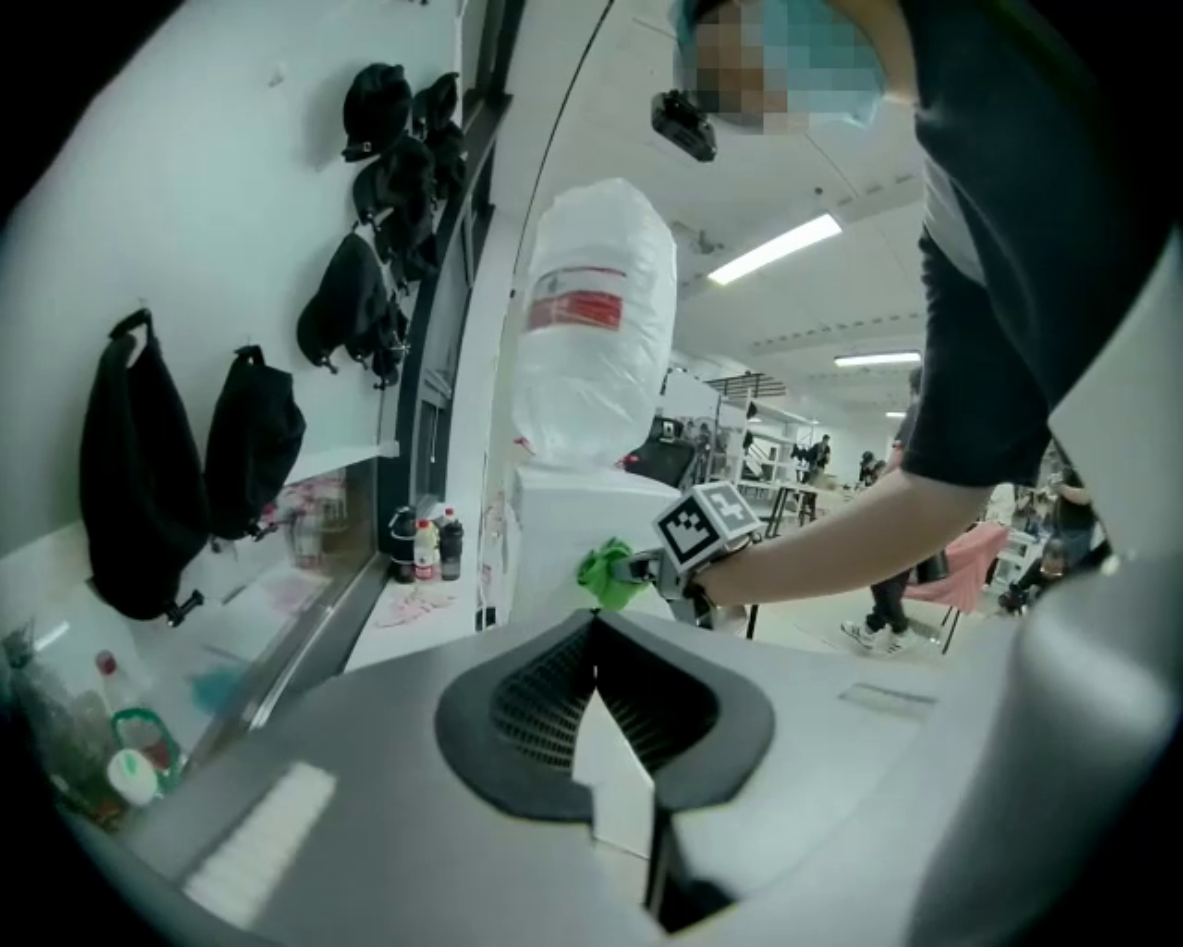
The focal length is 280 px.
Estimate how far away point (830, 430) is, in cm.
394.4
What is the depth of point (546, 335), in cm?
38.3
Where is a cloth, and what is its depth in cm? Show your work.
Position in the image: (614, 592)
Edge pixels: (591, 553), (633, 595)
Apparent size = sqrt((633 - 591)^2 + (595 - 553)^2) = 59 px
Physical size ≈ 8.2 cm
Depth = focal length * physical size / apparent size = 280 * 8.2 / 59 = 38.9 cm
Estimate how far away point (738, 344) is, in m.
3.813
